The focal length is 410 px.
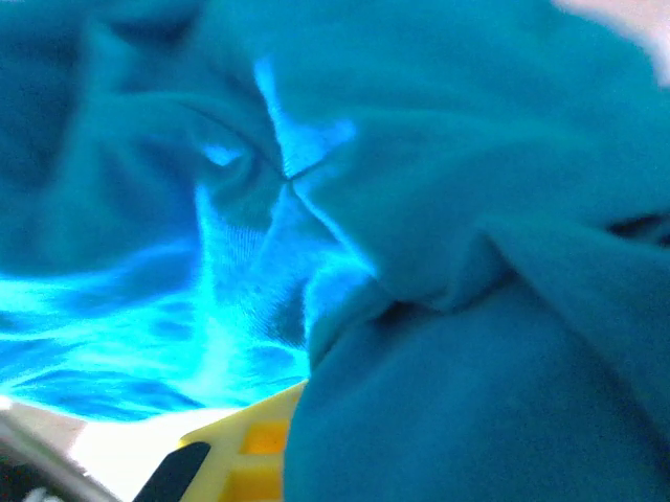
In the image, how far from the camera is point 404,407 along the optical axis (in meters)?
0.075

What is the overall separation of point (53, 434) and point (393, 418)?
35.2cm

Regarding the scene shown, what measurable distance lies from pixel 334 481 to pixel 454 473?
0.017 metres

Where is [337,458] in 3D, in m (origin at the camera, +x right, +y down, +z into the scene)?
(0.001, 0.031, 0.060)

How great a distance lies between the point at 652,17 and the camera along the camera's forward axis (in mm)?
199

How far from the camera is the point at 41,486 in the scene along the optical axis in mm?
312

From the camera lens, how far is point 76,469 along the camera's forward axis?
0.309 m

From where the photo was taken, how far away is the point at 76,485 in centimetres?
30.7

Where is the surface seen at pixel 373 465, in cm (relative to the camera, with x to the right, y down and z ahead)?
(0.6, 3.1, 5.9)

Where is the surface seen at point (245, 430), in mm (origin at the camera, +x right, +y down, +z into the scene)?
(-15, 30, 69)

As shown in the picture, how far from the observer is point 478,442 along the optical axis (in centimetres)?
6.3

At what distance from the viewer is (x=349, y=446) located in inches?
2.50

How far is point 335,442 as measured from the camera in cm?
6.3

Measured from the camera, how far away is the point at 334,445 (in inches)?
2.53
